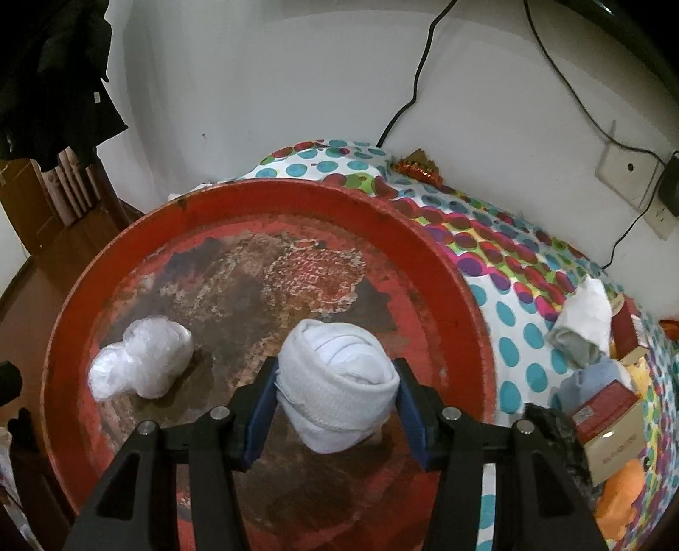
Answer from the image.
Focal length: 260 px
How far is the spot at pixel (453, 344) from me, looking through this camera?
1: 31.5 cm
2: 15.3 cm
3: 64.6 cm
4: 132.5 cm
Answer:
2
How far is the big round red tray at pixel (425, 237) from me, looking through this camera?
1: 36.0 cm
2: 18.0 cm
Answer:
2
How far is the spot at pixel (357, 187) from me, looking through this camera?
1: 4.0 cm
2: 14.2 cm
3: 7.6 cm
4: 26.6 cm
Answer:
4
How far is the spot at pixel (432, 466) from me, looking through this camera?
1: 3.4 cm
2: 6.0 cm
Answer:
2
How far is the spot at pixel (540, 244) from me, looking through this camera?
1: 24.8 cm
2: 14.7 cm
3: 41.8 cm
4: 70.7 cm
Answer:
1
How far is the spot at pixel (148, 373) from me, looking through this camera?
1: 30.8 cm
2: 19.0 cm
3: 11.7 cm
Answer:
3
Where along the depth axis is the spot at pixel (164, 324), counting from the camera?
1: 50.9 cm
2: 13.1 cm
3: 25.8 cm
Answer:
2
I'm checking: the spot at pixel (188, 443) further than 3 cm from the camera?
1: No
2: Yes
Answer:
2
